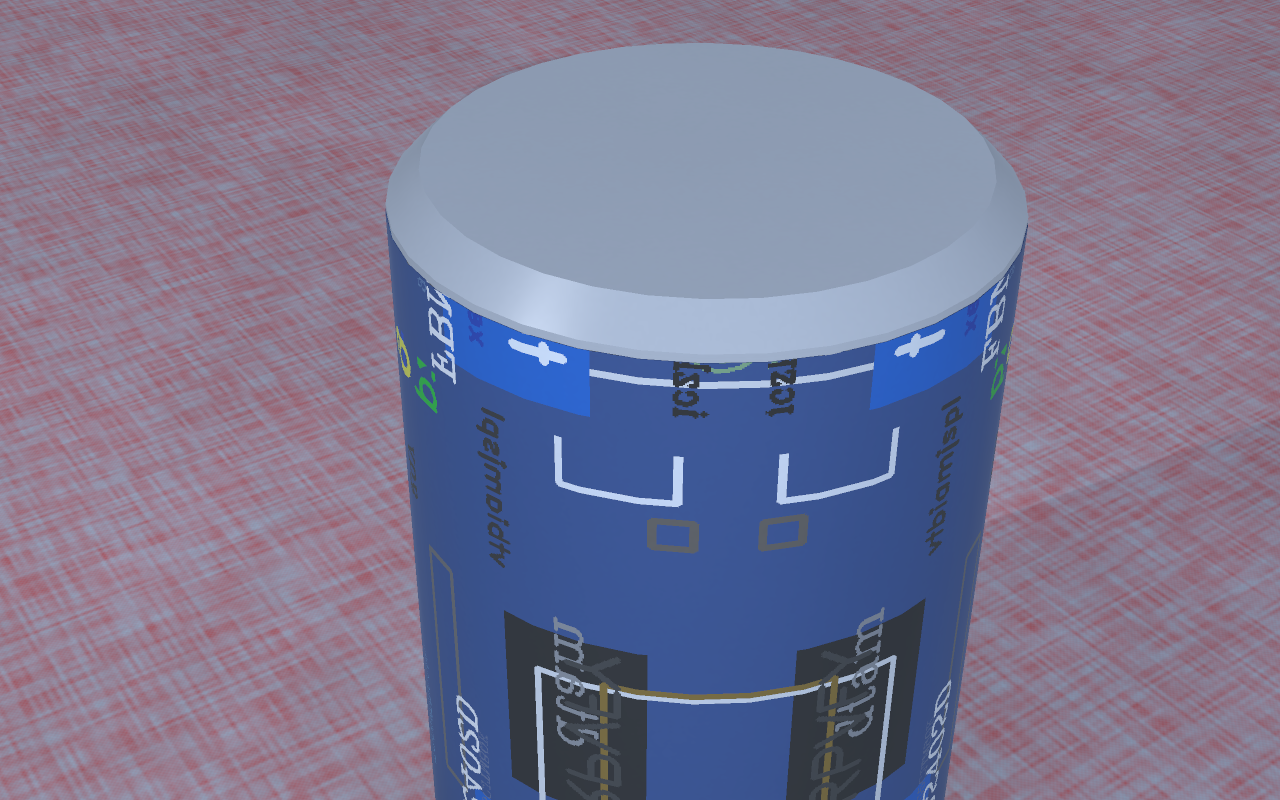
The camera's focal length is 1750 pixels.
* **farther of point (x=99, y=380) and point (x=482, y=536):** point (x=99, y=380)
* **z offset point (x=444, y=94) from point (x=925, y=166) (m):** 0.283
* **3D distance between the can at (x=699, y=423) and point (x=925, y=166) (m):** 0.045
* **sensor-to-can at (x=699, y=423) distance (m):** 0.177
* **how much farther point (x=314, y=529) is than point (x=807, y=550) (m):** 0.132
* **d(point (x=807, y=550), point (x=99, y=380)) (m):** 0.217
